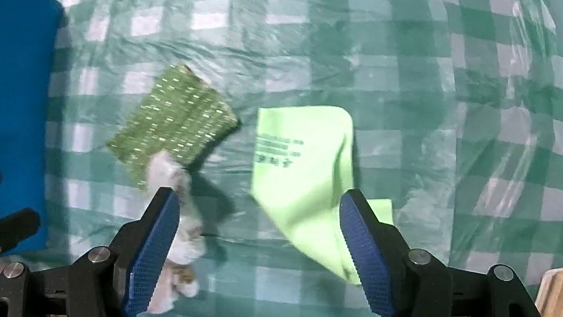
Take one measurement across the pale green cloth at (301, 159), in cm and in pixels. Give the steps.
Real size ≈ 11.0 cm
Edges: (299, 107), (306, 255)
Size in the image = √((306 − 299)² + (255 − 107)²) = 148 px
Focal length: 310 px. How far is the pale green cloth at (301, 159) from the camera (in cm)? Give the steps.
Distance = focal length × real size ÷ size in the image = 310 × 11.0 ÷ 148 = 23.0 cm
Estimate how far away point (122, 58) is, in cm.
28.7
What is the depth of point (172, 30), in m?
0.278
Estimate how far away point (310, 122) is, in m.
0.231
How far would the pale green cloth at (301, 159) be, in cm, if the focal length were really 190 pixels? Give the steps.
Distance = focal length × real size ÷ size in the image = 190 × 11.0 ÷ 148 = 14.1 cm
